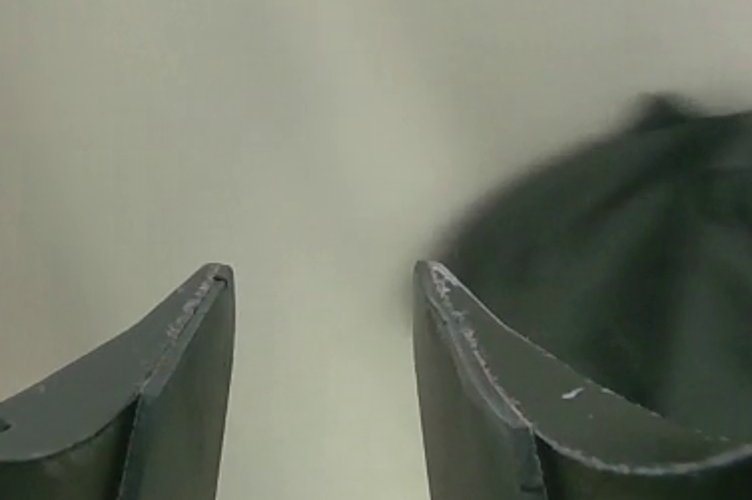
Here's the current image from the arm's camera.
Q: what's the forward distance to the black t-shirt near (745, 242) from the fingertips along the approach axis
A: 0.131 metres.
